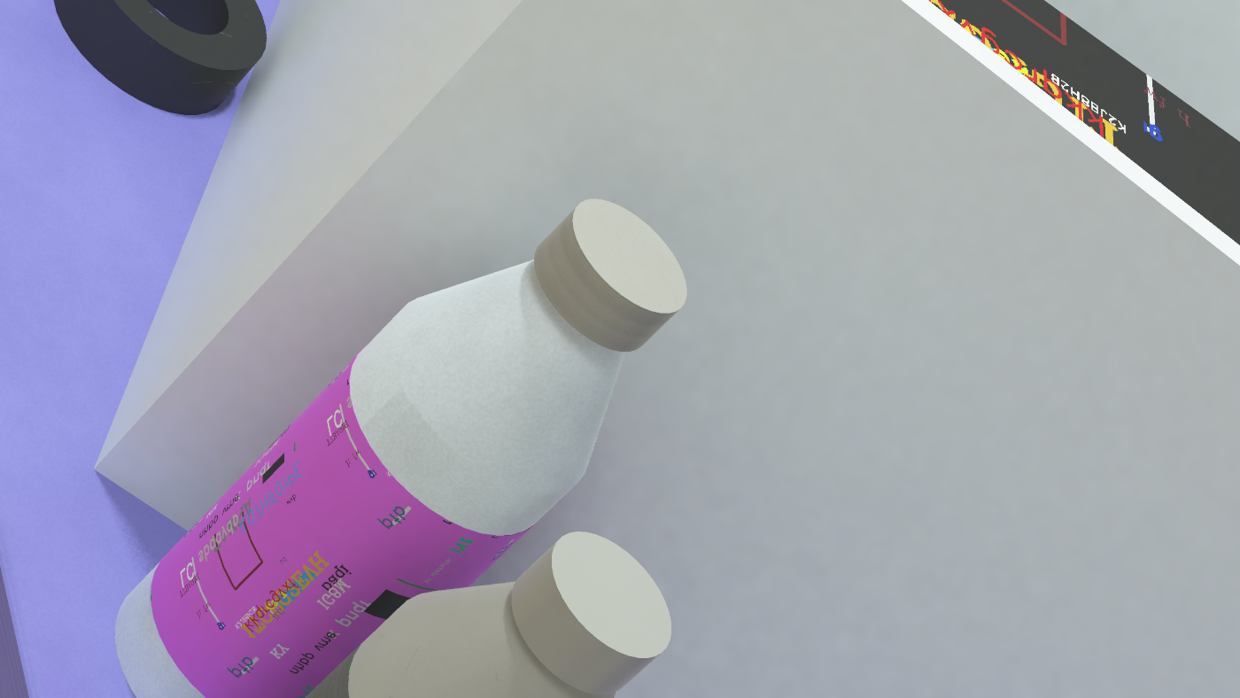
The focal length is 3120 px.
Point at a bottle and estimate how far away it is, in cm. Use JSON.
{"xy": [405, 468], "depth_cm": 64.7}
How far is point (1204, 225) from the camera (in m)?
0.67
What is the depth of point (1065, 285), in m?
0.68
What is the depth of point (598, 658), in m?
0.60
